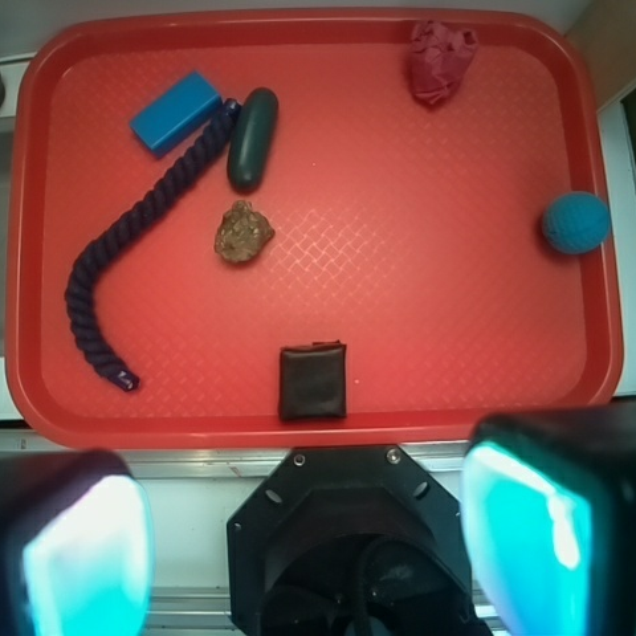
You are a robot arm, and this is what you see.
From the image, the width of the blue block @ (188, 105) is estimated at 3.2cm.
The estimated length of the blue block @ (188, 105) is 6.0cm.
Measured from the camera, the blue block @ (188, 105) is 29.3cm away.
